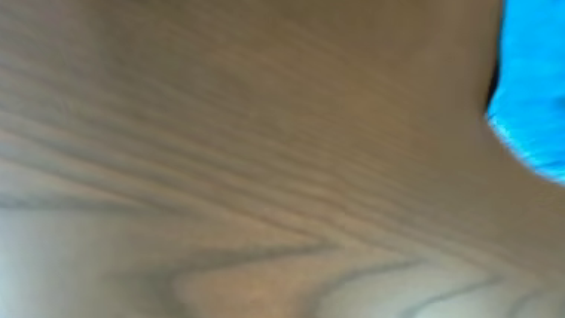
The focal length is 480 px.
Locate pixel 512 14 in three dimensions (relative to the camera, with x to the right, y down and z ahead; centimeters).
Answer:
(14.3, -9.1, 29.0)

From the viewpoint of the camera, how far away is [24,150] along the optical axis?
0.663ft

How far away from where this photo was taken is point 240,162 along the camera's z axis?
0.802ft

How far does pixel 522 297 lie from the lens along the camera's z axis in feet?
1.38

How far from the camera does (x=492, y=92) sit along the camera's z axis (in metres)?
0.31

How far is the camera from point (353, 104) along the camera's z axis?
0.861 feet

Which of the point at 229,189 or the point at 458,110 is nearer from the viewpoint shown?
the point at 229,189

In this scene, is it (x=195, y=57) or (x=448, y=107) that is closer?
(x=195, y=57)

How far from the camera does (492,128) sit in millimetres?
321

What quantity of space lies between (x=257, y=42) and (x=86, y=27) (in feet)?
0.23

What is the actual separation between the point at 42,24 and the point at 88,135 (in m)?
0.04

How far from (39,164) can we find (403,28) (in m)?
0.18

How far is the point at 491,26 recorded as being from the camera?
0.29 m

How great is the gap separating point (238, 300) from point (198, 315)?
2.3 cm

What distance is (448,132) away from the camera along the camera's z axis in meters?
0.30

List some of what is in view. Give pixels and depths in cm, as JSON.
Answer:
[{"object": "desk", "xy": [167, 146], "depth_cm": 22.6}]

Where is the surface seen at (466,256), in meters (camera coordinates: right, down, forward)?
(0.143, 0.076, 0.357)
